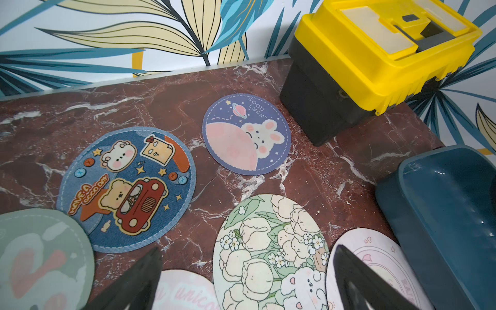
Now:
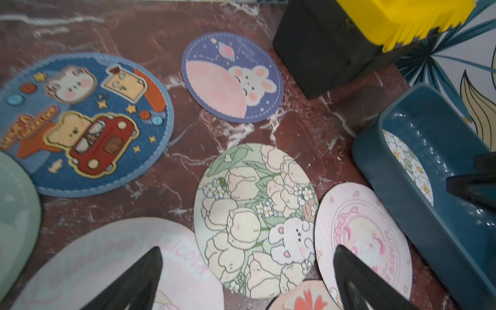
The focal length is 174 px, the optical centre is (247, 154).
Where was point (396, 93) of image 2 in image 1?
[405, 129]
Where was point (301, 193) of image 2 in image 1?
[311, 241]
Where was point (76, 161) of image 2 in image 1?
[120, 221]
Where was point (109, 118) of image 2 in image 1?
[145, 182]
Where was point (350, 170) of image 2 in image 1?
[361, 214]
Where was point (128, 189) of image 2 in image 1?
[159, 243]
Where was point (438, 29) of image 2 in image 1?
[435, 78]
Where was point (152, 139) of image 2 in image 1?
[178, 197]
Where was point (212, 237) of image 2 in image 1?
[229, 288]
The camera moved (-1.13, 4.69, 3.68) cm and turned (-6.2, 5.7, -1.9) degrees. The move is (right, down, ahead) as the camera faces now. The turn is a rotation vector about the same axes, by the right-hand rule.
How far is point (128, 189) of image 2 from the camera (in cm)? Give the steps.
In image 1: (159, 243)
Lens distortion: small, but non-square pixels can throw off triangulation
Depth: about 19.8 cm
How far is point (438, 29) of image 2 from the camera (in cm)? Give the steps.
In image 1: (435, 78)
Lens distortion: small, but non-square pixels can throw off triangulation
Depth: about 29.9 cm
